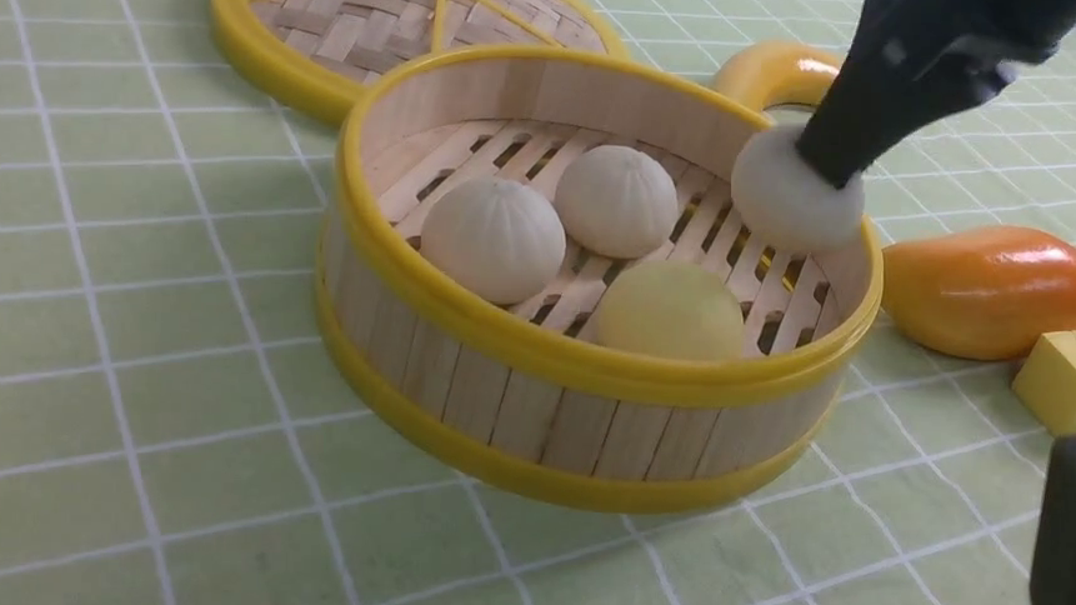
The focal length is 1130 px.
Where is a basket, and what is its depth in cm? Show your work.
Pixel: (595, 426)
Endpoints: (326, 219), (857, 345)
Apparent size = sqrt((857 - 326)^2 + (345 - 219)^2) = 546 px
Physical size: about 19.9 cm
Depth = focal length * physical size / apparent size = 1130 * 19.9 / 546 = 41.2 cm
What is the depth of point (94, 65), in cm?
52.2
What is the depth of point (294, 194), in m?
0.490
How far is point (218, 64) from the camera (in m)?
0.556
